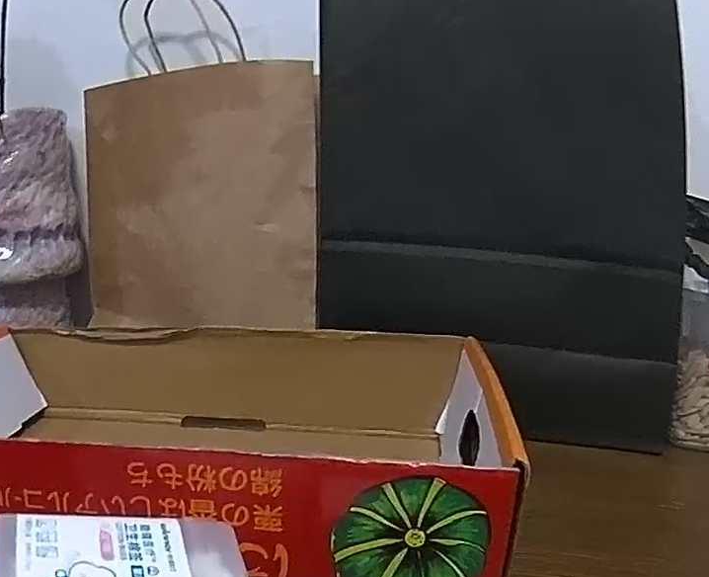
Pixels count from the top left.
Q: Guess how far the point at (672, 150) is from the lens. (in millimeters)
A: 468
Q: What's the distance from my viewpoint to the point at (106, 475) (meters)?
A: 0.263
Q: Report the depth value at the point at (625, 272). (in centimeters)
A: 48.3
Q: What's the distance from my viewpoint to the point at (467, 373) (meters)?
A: 0.435
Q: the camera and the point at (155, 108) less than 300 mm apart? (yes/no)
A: no
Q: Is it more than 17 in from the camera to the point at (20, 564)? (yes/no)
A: no
